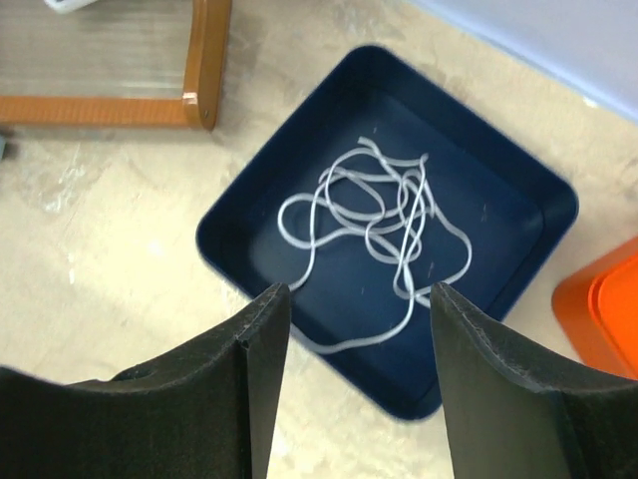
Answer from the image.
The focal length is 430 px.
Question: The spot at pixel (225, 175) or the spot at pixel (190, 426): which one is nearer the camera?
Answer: The spot at pixel (190, 426)

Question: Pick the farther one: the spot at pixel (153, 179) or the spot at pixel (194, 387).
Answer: The spot at pixel (153, 179)

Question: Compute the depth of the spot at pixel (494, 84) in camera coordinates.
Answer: 336 millimeters

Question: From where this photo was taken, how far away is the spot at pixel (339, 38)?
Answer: 353 millimeters

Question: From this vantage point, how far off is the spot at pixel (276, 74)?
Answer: 352 millimeters

